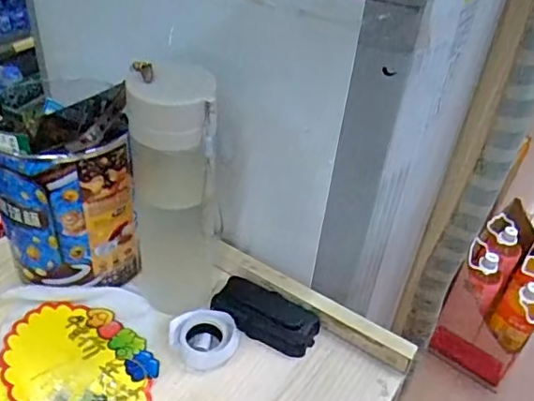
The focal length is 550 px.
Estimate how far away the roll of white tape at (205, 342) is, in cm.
53.5
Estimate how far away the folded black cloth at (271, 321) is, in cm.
56.4
